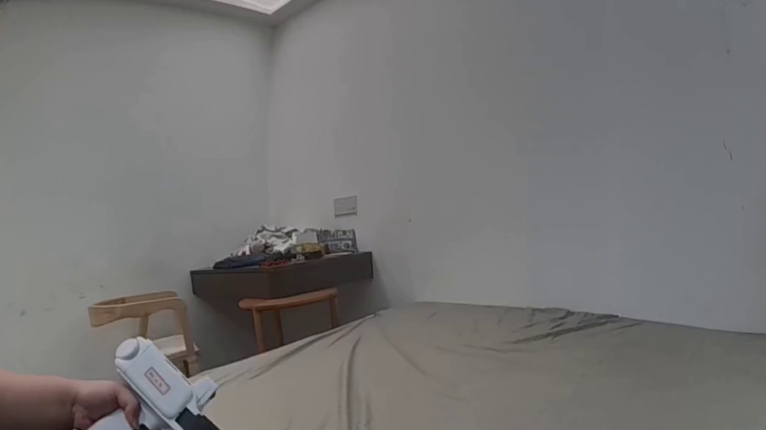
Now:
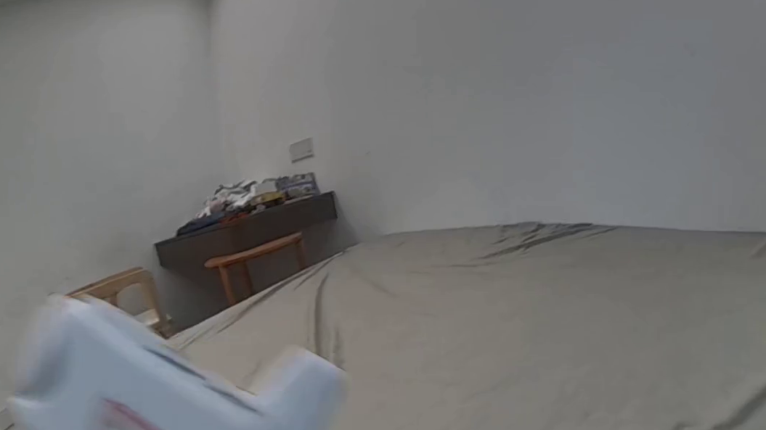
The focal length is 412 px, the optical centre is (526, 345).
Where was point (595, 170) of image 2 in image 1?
[625, 266]
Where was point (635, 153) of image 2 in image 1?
[665, 253]
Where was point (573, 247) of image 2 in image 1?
[597, 341]
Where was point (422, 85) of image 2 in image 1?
[469, 166]
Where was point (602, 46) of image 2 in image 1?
[643, 146]
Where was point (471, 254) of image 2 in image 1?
[499, 337]
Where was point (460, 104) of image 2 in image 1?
[504, 189]
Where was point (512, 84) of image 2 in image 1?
[555, 175]
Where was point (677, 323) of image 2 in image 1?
[687, 428]
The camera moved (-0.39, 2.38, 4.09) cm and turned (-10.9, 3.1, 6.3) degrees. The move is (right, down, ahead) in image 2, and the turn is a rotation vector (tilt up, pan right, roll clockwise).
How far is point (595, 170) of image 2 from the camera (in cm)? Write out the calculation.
In image 1: (625, 266)
Lens distortion: too large to triangulate
Depth ≈ 137.8 cm
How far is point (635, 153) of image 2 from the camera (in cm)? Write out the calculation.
In image 1: (665, 253)
Lens distortion: too large to triangulate
Depth ≈ 130.4 cm
